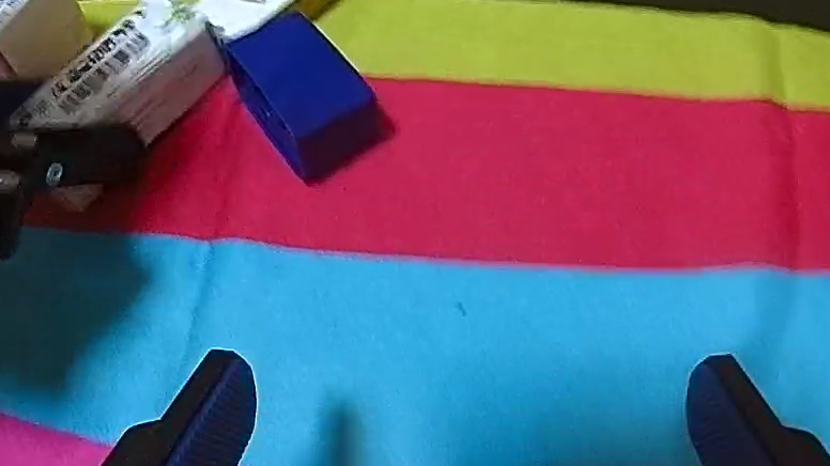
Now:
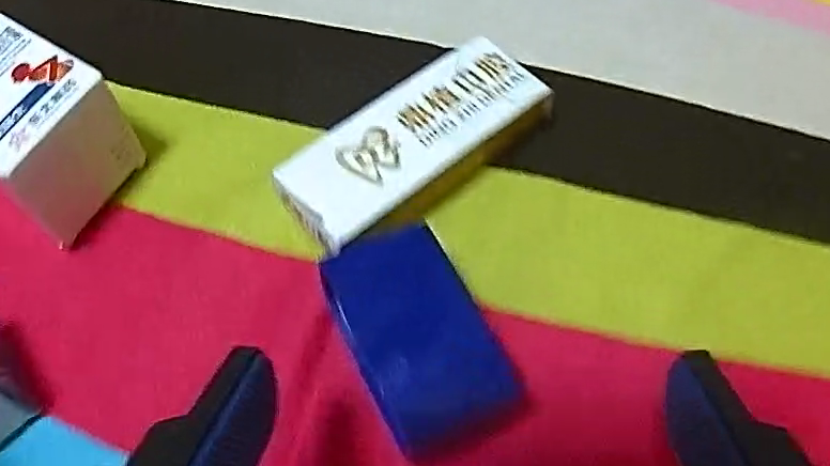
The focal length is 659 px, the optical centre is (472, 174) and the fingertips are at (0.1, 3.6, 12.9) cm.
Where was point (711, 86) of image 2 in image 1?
out of view
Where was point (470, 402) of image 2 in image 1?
[338, 108]
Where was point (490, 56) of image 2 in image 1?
out of view
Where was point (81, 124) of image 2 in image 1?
[45, 2]
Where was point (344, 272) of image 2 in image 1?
[242, 49]
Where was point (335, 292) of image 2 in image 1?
[237, 60]
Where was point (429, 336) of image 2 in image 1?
[304, 73]
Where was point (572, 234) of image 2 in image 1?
[417, 21]
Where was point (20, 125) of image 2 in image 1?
[0, 9]
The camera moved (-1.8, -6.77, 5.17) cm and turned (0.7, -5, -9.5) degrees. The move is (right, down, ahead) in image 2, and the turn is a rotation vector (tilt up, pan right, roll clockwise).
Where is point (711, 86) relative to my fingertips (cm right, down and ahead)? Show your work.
Match in image 1: out of view, so can't triangulate
Estimated depth ≈ 21.1 cm
Right of the camera ≈ 8.1 cm
Down from the camera ≈ -3.0 cm
From the fingertips = (right, down, depth) − fingertips = (8.1, -3.0, 21.1) − (0.1, 3.6, 12.9) = (8.0, -6.6, 8.2) cm
Between the fingers? no
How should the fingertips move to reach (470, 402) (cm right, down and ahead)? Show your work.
Match in image 1: (338, 108)
Lens distortion: small
Corrected for the turn = (338, 108) rotated by (-0.7, 5, 9.5) degrees = (409, 101)
Disparity in y = 101 − 402 = -301 px
Pixels from centre = 101 − 174 = -73 px
Depth = (focal length × move down − pixels from centre × move ahead) ÷ disparity = (659 × (-6.77) − (-73) × 5.17) ÷ (-301) = (-4461.43 − (-377.41)) ÷ (-301) = -4084.02 ÷ (-301) = 13.6 cm
Right of the camera ≈ 0.0 cm
Down from the camera ≈ 4.9 cm
From the fingertips = (right, down, depth) − fingertips = (0.0, 4.9, 13.6) − (0.1, 3.6, 12.9) = (-0.1, 1.3, 0.7) cm
Between the fingers? maybe
